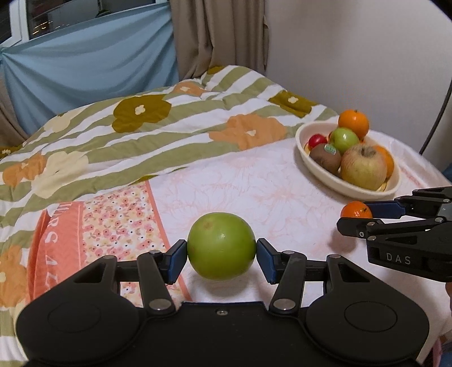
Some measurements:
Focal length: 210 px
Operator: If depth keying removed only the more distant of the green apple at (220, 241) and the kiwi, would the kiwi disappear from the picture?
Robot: Yes
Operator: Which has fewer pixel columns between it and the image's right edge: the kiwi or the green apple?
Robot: The kiwi
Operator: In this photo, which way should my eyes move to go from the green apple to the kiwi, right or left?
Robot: Right
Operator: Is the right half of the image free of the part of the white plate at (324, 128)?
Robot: No
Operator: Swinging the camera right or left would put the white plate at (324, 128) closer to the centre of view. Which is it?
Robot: Right
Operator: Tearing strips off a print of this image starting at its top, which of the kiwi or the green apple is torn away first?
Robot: The kiwi
